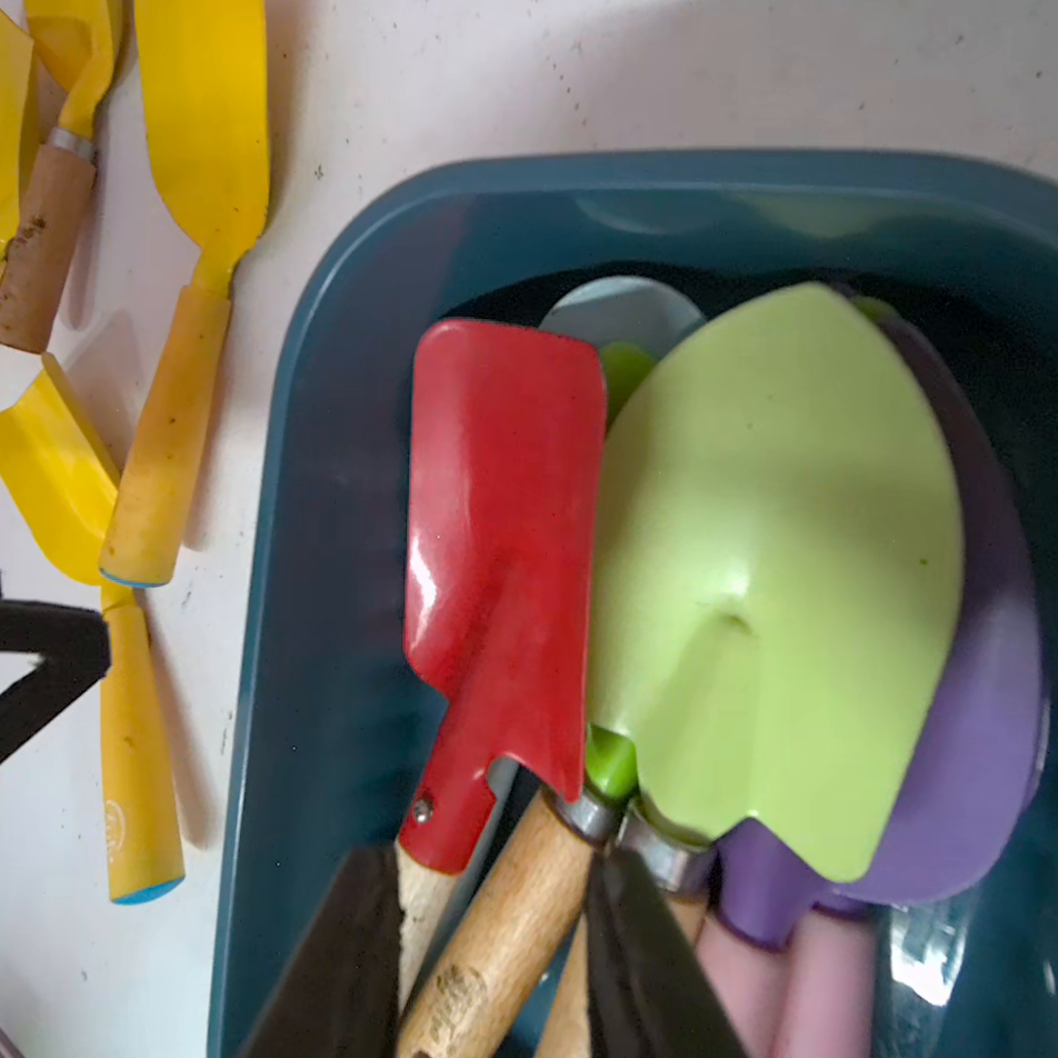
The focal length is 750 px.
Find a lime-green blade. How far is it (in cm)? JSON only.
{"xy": [782, 528], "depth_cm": 13.1}
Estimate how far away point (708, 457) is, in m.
0.138
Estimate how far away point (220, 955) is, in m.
0.192
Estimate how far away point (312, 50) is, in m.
0.252
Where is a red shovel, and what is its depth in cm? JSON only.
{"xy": [509, 411], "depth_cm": 15.9}
